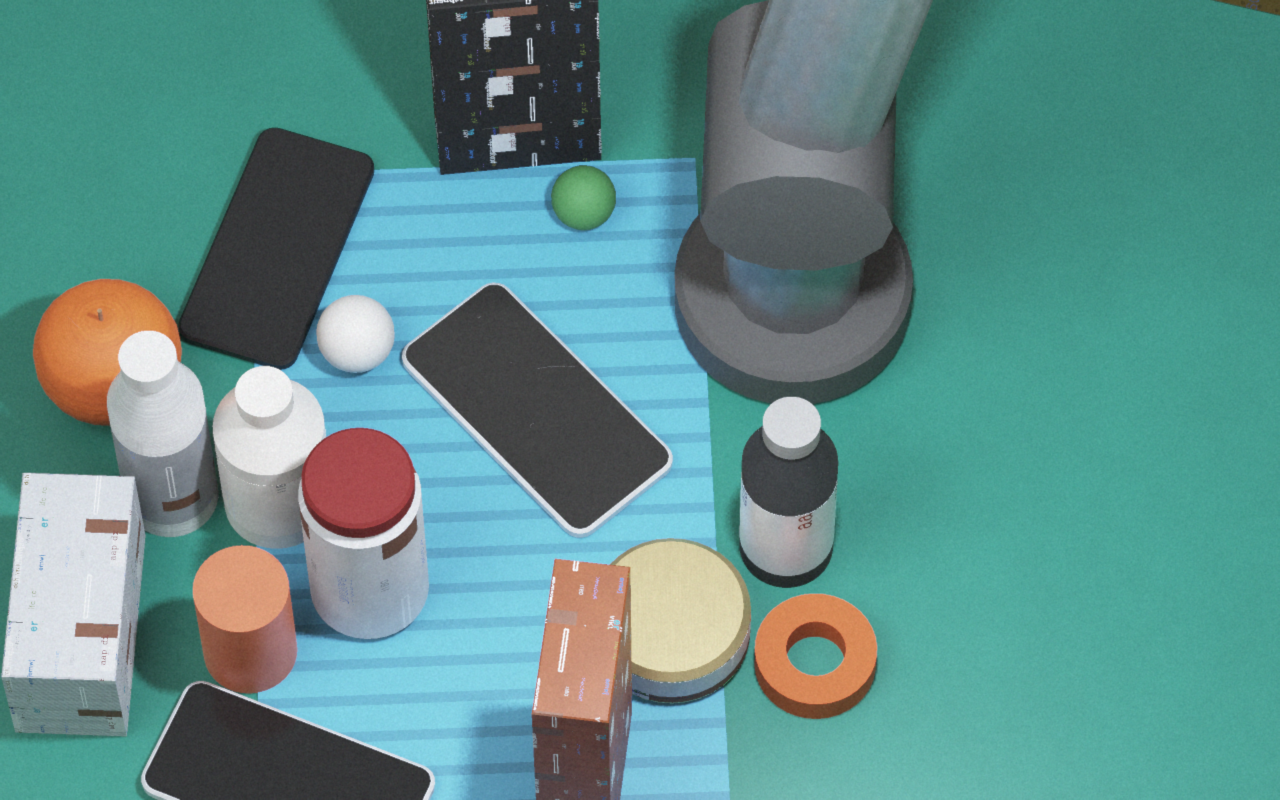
The ball located at (583, 197) lies at roughly 3.05 m from the camera.
The camera sees the bottle located at (265, 454) at a depth of 2.90 m.
From the lens, the point at (685, 404) is about 3.02 m away.
The distance separating the bottle located at (265, 454) and the point at (749, 789) is roughly 0.31 m.
The distance from the camera to the point at (749, 789) is 2.92 m.
